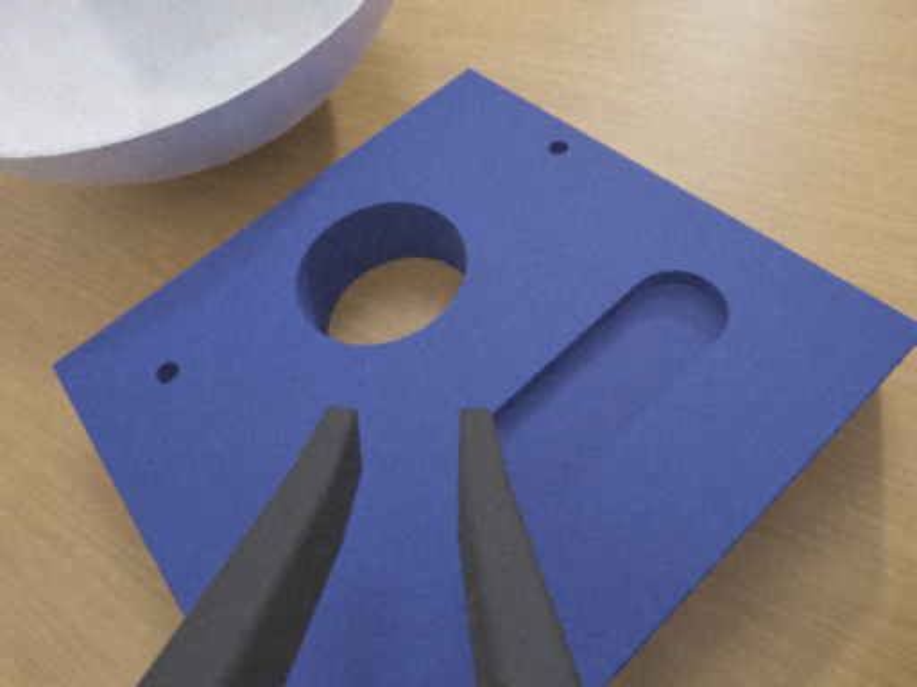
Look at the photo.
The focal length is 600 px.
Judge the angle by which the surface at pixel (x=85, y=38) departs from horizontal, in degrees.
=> 38
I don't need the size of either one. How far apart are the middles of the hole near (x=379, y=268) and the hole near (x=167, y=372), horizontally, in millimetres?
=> 60
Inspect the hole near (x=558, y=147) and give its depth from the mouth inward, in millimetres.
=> 3
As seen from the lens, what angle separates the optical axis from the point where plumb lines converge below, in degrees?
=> 32
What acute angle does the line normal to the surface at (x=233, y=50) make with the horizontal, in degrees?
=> 90
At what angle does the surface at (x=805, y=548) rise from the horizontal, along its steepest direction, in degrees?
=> 0
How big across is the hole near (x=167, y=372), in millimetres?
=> 6
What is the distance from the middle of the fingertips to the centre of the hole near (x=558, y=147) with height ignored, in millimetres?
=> 100
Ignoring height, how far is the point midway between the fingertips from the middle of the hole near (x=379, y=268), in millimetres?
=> 61
